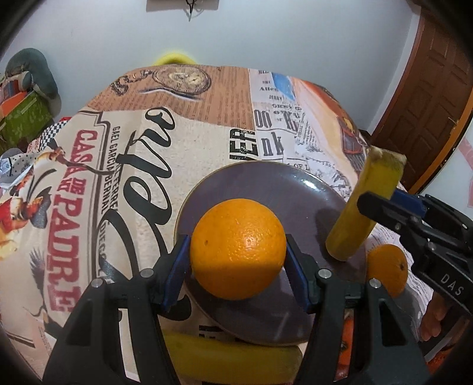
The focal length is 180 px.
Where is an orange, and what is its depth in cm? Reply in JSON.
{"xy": [238, 249], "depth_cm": 8.7}
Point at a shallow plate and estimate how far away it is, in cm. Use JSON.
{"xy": [266, 181], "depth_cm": 20.4}
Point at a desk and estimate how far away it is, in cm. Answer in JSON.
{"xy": [133, 192], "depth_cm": 16.4}
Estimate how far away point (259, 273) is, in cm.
8.7
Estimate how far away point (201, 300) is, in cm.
11.3
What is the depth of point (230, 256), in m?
0.09
